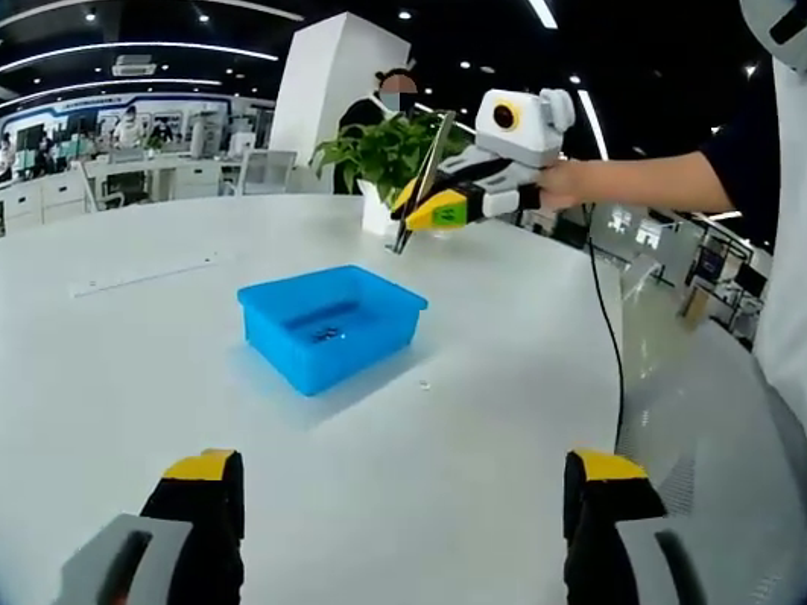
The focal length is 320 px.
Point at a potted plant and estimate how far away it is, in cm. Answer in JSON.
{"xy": [380, 157], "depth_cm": 65.2}
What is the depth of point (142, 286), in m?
0.331
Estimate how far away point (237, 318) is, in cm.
32.9
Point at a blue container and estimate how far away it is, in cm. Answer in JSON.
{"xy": [325, 324], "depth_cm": 35.9}
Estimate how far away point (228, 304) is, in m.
0.349
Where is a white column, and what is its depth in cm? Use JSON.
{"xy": [336, 58], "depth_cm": 245.9}
